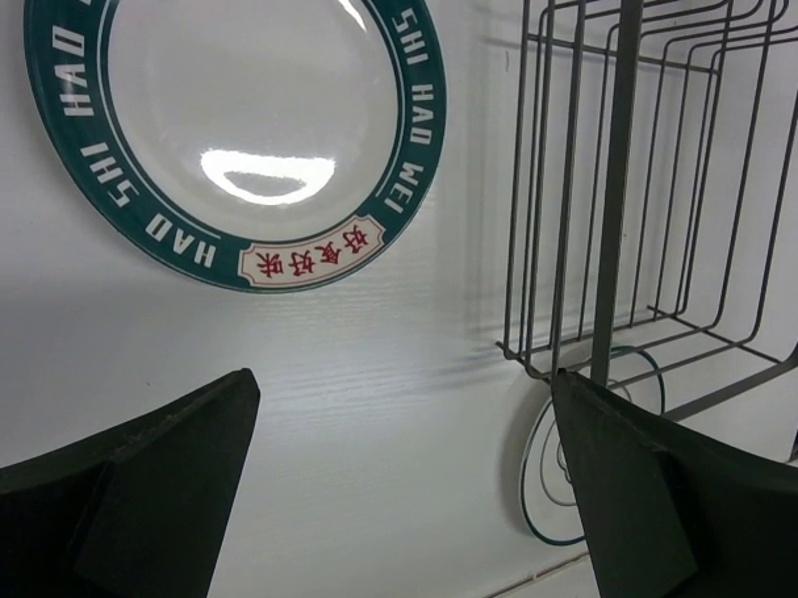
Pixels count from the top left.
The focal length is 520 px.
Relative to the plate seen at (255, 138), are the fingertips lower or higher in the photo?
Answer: lower
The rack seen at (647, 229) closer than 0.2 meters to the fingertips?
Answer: no
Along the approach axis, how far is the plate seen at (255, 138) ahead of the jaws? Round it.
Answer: 0.14 meters
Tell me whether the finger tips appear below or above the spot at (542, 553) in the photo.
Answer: above
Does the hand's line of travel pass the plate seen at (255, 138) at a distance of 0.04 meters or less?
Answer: no
